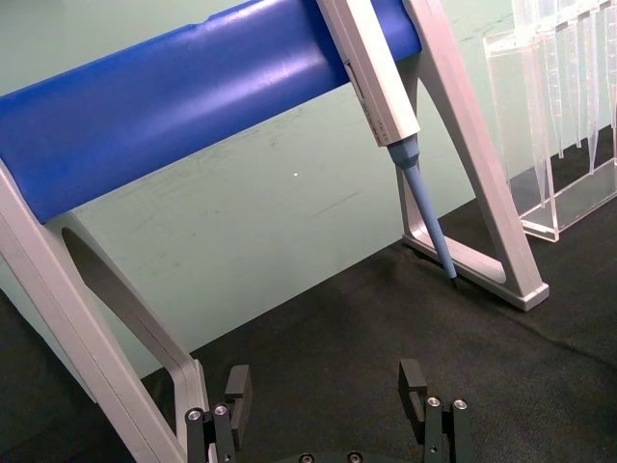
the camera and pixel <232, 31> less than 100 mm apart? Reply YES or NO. NO
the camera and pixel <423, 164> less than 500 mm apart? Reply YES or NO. NO
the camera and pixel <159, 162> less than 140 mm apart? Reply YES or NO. NO
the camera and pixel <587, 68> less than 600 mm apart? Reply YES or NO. YES
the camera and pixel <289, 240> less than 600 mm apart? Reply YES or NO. NO
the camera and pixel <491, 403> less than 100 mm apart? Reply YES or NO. NO
